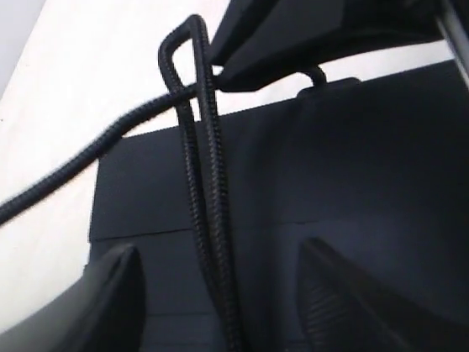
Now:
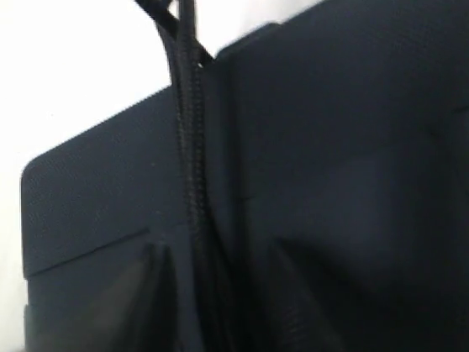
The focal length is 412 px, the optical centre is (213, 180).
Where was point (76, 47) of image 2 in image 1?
[126, 87]
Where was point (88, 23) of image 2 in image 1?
[142, 68]
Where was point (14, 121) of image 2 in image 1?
[55, 141]
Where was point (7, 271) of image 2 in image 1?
[24, 280]
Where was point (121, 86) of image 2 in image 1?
hidden
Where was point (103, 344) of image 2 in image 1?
on the gripper
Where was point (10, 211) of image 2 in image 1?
[36, 223]
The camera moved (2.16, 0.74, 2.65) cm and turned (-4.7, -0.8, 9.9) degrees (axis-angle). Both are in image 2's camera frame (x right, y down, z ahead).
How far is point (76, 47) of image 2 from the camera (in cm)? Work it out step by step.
In image 1: (126, 87)
Lens distortion: small
Corrected for the turn = (126, 87) rotated by (4.7, 0.8, -9.9) degrees = (112, 68)
Shift in x = 112 - 76 = 36 px
Pixels from centre = 112 - 213 = -101 px
Depth = (focal length * move right - pixels from centre * move ahead) / shift = (412 * 2.16 - (-101) * 2.65) / 36 = (889.92 - (-267.65)) / 36 = 1157.57 / 36 = 32.2 cm
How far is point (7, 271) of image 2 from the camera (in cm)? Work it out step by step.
In image 1: (24, 280)
Lens distortion: small
Corrected for the turn = (24, 280) rotated by (4.7, 0.8, -9.9) degrees = (51, 274)
Shift in x = 51 - 7 = 44 px
Pixels from centre = 51 - 213 = -162 px
Depth = (focal length * move right - pixels from centre * move ahead) / shift = (412 * 2.16 - (-162) * 2.65) / 44 = (889.92 - (-429.3)) / 44 = 1319.22 / 44 = 30.0 cm
